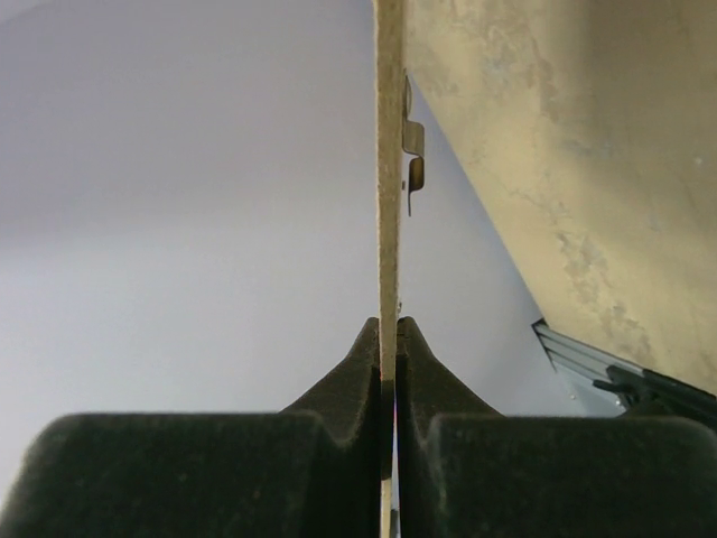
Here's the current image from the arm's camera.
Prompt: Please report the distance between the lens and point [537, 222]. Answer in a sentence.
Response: Along the camera's viewing axis, point [537, 222] is 22.2 in out.

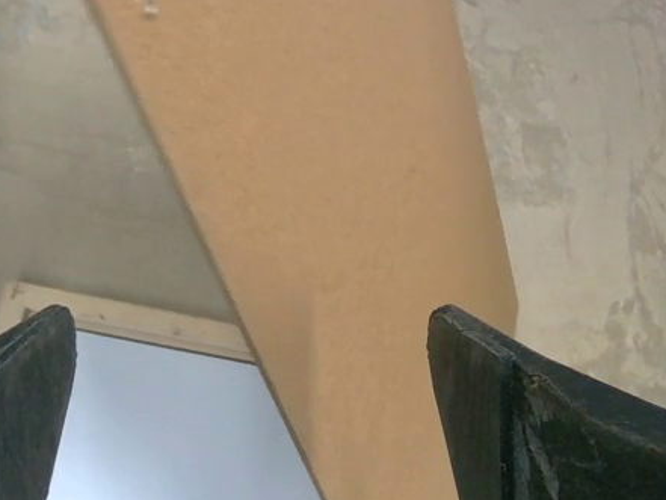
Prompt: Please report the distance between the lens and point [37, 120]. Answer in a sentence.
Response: Along the camera's viewing axis, point [37, 120] is 17.3 in out.

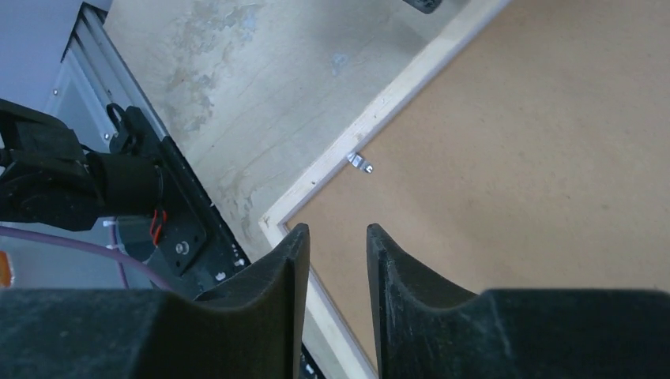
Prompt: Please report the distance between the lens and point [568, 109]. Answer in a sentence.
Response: Along the camera's viewing axis, point [568, 109] is 7.2 in out.

